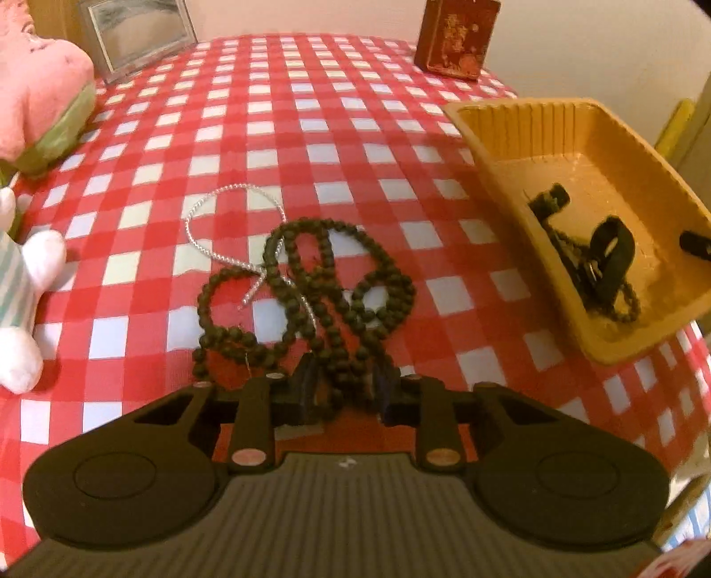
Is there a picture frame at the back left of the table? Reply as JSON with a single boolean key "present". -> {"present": true}
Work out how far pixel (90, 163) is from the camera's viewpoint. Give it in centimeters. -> 25.0
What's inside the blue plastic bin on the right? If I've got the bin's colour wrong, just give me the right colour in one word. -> Yellow
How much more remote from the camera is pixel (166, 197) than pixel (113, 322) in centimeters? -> 6.7
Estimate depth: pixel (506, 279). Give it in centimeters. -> 22.2
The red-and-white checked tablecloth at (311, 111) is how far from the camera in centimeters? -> 33.0
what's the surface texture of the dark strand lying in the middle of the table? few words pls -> Beaded, with round dark beads
